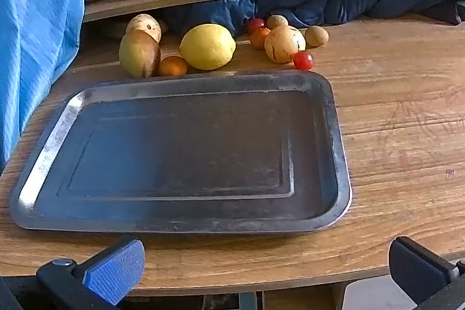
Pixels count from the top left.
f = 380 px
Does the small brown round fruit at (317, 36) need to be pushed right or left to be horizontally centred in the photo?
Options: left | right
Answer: left
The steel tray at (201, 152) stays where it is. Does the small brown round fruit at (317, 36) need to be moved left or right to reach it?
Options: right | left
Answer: left
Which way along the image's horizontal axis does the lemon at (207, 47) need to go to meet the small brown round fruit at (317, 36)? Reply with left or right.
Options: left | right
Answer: right
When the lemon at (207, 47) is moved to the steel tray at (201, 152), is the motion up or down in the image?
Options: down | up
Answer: down
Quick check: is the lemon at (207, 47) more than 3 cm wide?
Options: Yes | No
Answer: Yes
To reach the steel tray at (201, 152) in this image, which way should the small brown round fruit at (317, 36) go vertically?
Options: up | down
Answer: down
